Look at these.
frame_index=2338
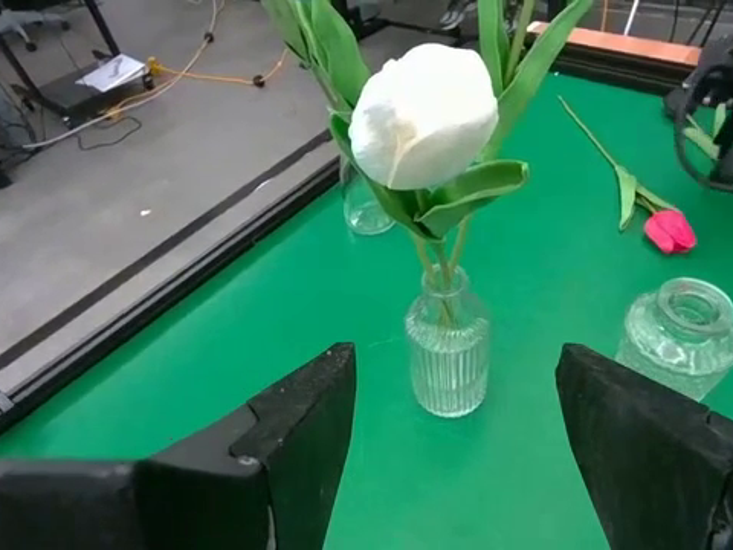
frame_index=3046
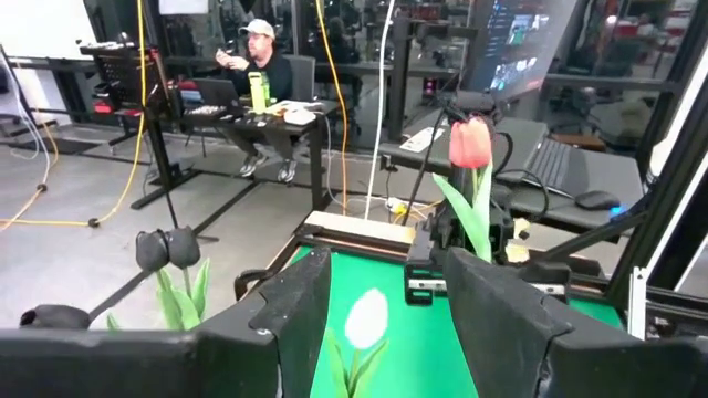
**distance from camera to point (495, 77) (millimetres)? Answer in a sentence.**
The photo places point (495, 77) at a depth of 1045 millimeters.

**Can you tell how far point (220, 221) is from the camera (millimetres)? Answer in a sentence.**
The camera sees point (220, 221) at a depth of 2602 millimeters.

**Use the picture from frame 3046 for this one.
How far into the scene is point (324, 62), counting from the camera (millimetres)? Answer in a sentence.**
The depth at point (324, 62) is 3533 millimeters.

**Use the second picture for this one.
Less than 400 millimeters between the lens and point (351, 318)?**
yes

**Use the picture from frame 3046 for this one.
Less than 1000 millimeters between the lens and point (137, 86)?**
no

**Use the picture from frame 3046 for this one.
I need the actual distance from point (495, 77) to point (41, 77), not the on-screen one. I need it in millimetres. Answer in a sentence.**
Measured point to point, point (495, 77) and point (41, 77) are 5067 millimeters apart.

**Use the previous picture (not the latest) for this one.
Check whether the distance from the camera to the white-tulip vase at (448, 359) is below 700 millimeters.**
yes

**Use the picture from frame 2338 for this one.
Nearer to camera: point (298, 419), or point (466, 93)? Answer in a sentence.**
Of point (298, 419) and point (466, 93), the shallower in depth is point (298, 419).

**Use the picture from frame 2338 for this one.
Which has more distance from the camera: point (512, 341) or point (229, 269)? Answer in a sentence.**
Checking point (229, 269) against point (512, 341), the farther from the camera turns out to be point (229, 269).

